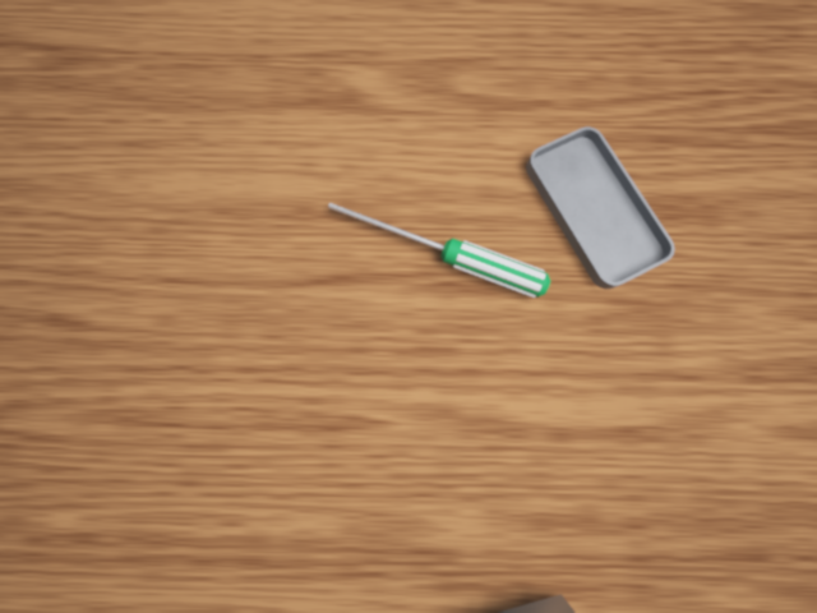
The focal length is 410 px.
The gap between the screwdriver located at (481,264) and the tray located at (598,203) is 1.1 inches.
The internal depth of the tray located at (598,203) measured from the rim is 0.3 inches.
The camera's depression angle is 78°.
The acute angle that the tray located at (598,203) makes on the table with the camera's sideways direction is 64°.
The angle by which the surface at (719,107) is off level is 0°.
